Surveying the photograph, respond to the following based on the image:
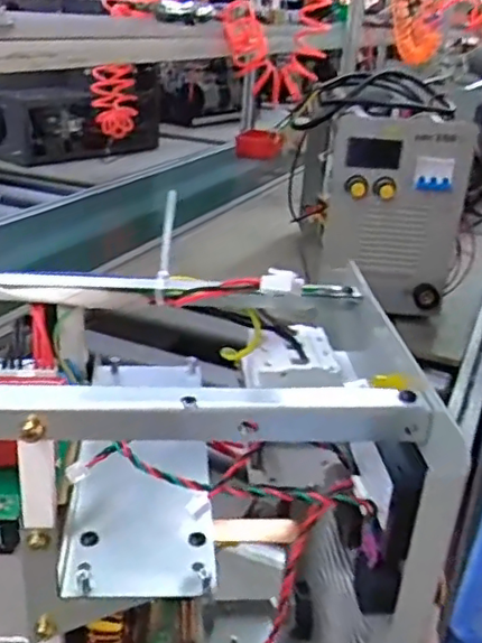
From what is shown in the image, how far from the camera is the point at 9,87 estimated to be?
6.540 feet

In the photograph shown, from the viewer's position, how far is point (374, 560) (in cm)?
29.8

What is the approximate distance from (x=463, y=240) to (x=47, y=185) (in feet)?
3.96

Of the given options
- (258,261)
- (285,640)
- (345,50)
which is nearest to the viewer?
(285,640)

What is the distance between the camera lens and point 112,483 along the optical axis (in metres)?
0.34

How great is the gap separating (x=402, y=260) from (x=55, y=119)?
4.795 ft

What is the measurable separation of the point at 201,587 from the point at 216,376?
167mm

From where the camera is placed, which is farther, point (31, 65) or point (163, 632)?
point (31, 65)

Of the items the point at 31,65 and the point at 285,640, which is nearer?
the point at 285,640

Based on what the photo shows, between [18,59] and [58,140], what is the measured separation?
1279mm

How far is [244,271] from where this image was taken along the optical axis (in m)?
1.47

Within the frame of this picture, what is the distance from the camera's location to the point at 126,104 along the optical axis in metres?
1.88

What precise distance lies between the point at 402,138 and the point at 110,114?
3.644 ft

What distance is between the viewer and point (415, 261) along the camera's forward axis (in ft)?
3.52

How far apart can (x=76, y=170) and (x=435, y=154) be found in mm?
1242

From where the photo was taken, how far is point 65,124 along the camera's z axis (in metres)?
2.20

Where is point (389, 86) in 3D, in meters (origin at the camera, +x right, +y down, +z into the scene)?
(0.293, -0.463, 1.369)

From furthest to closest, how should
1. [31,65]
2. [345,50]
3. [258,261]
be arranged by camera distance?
[345,50], [258,261], [31,65]

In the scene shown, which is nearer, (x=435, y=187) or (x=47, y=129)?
(x=435, y=187)

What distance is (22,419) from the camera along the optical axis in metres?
0.26

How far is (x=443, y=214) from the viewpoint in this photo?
1056 millimetres

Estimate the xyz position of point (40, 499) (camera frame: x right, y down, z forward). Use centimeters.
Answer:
(-8.0, 7.1, 27.4)

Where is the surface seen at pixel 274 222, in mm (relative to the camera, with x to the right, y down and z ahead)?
(76, -228, 1588)
